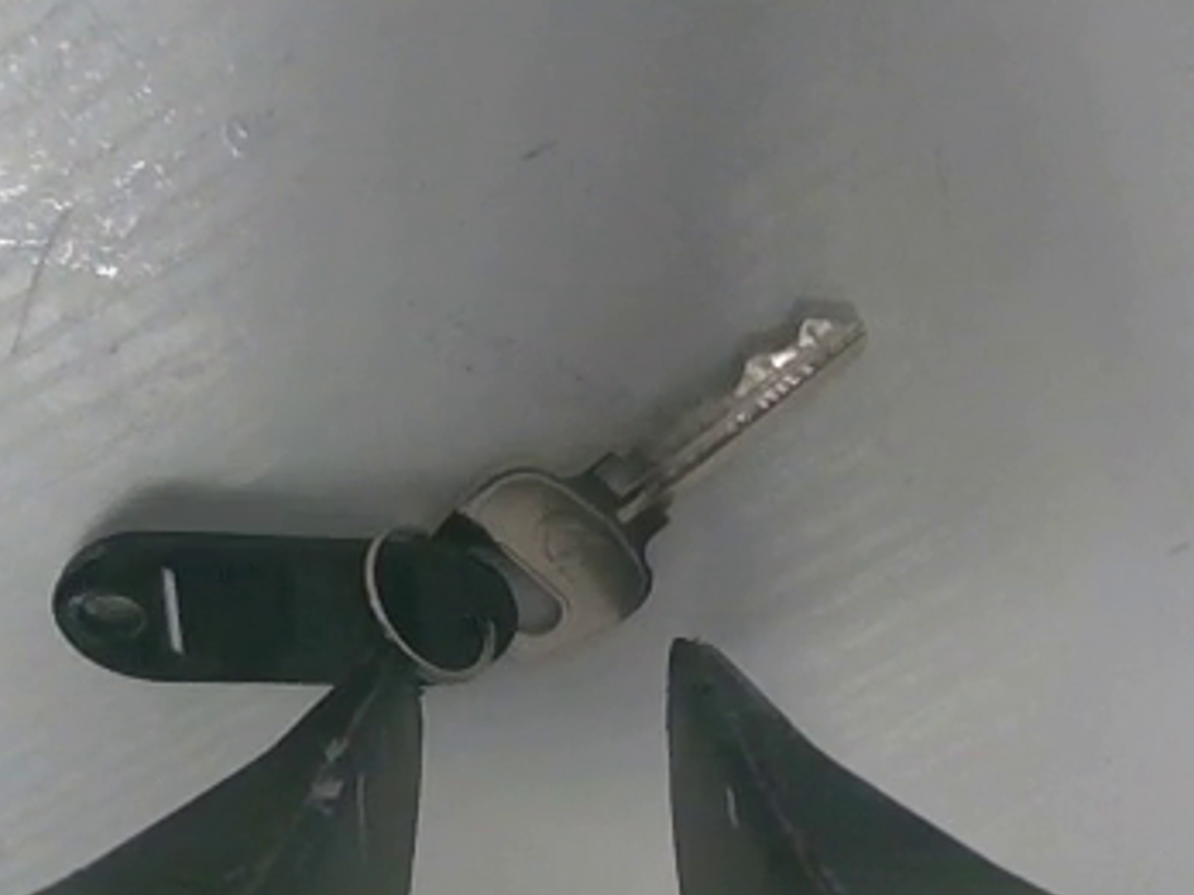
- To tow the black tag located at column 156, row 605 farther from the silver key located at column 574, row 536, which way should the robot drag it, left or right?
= left
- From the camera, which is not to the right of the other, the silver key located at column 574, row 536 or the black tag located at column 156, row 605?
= the black tag
